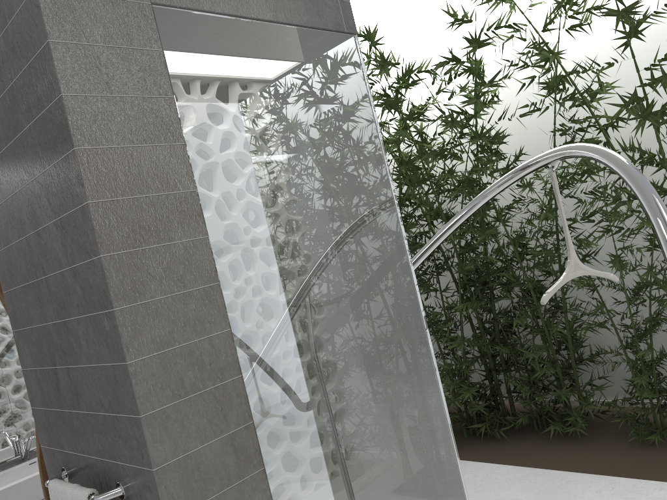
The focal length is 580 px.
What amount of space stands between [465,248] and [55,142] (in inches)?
149

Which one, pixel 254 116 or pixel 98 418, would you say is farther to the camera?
pixel 254 116

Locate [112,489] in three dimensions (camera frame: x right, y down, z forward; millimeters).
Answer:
(-609, 659, 1589)

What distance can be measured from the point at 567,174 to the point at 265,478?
3313mm

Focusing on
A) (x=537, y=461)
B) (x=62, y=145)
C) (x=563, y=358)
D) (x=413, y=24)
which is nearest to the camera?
(x=62, y=145)

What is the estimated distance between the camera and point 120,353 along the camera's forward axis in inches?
55.5

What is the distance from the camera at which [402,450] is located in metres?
2.03

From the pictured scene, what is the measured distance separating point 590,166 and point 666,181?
3.46 feet

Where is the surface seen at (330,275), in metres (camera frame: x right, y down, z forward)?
(-0.01, 0.08, 1.93)

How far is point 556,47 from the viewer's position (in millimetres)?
4565

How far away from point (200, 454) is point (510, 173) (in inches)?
75.2

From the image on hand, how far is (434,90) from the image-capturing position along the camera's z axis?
5.37 metres

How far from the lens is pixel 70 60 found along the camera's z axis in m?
1.42

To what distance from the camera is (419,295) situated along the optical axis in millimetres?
2246

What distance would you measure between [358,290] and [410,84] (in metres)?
2.91

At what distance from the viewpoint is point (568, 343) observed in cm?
444

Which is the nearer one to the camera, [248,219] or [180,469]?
[180,469]

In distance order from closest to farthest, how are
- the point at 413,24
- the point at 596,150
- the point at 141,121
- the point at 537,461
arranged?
1. the point at 141,121
2. the point at 596,150
3. the point at 537,461
4. the point at 413,24

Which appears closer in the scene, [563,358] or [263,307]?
[263,307]

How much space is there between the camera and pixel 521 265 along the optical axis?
4.40 metres

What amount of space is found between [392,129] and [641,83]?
8.54ft

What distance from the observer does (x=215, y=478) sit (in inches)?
59.3

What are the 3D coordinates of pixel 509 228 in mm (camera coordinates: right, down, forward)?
(1555, -193, 5097)
